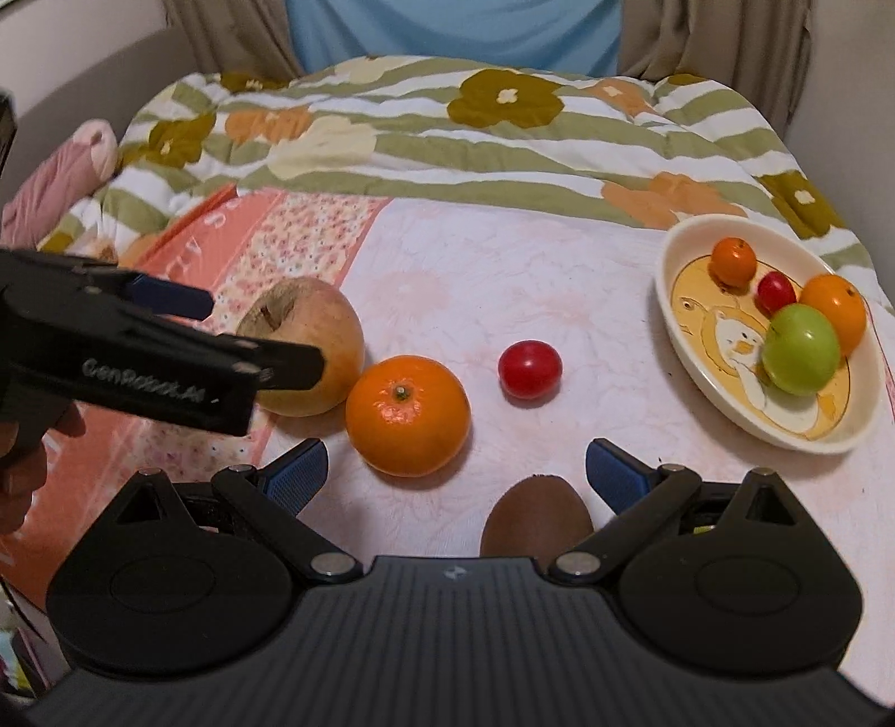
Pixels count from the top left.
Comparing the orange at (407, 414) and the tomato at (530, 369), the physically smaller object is the tomato.
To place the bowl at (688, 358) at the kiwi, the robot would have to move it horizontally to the left in the image.
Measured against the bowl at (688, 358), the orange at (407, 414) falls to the left in the image.
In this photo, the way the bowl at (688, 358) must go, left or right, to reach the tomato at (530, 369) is left.
